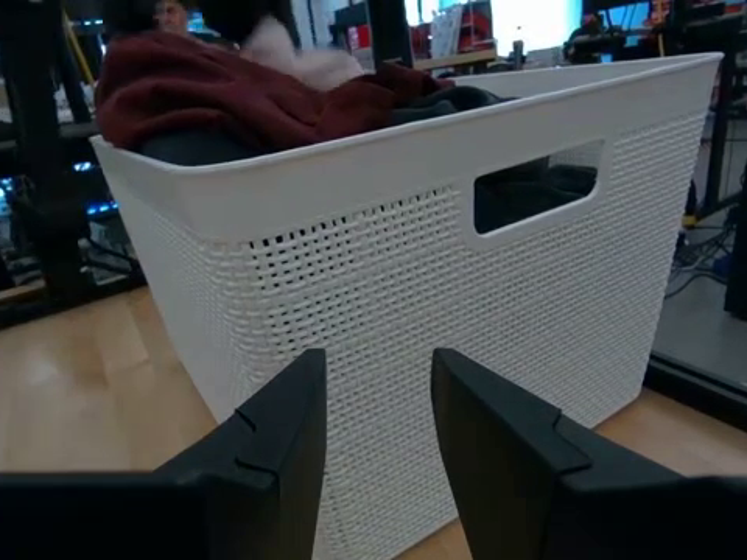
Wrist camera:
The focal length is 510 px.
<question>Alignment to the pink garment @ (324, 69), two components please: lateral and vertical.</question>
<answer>left: 1.3 centimeters, up: 7.2 centimeters</answer>
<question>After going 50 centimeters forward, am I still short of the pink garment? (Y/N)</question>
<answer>N</answer>
